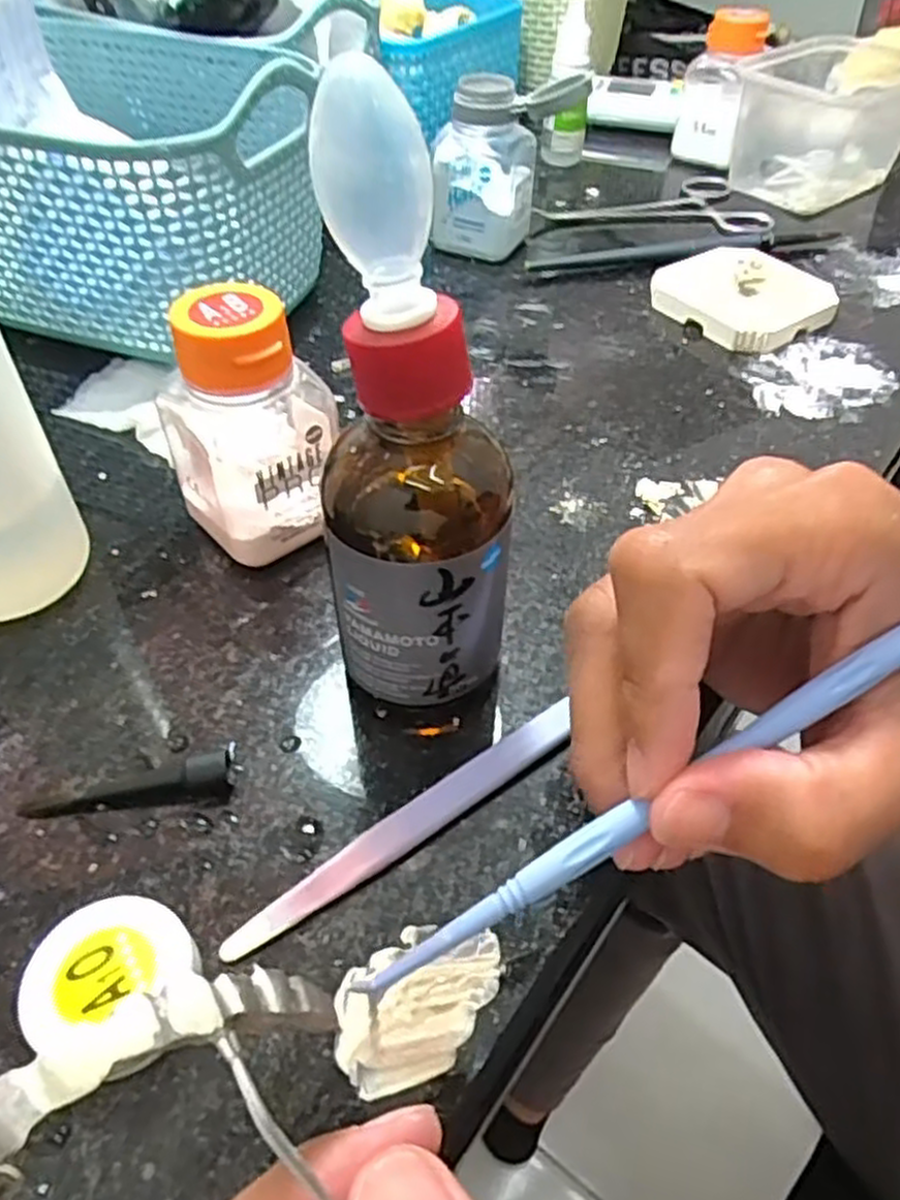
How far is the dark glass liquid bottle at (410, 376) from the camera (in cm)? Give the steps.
Endpoints: (385, 71), (410, 710)
Real span: about 13.5 cm
Span in pixels = sqrt((410 - 385)^2 + (710 - 71)^2) = 639 px
Focal length: about 800 px
Depth = focal length * real span / span in pixels = 800 * 13.5 / 639 = 16.9 cm
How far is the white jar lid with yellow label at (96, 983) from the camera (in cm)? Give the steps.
Endpoints: (17, 1020), (188, 931)
Real span: about 3.9 cm
Span in pixels = sqrt((188 - 17)^2 + (1020 - 931)^2) = 193 px
Depth = focal length * real span / span in pixels = 800 * 3.9 / 193 = 16.2 cm
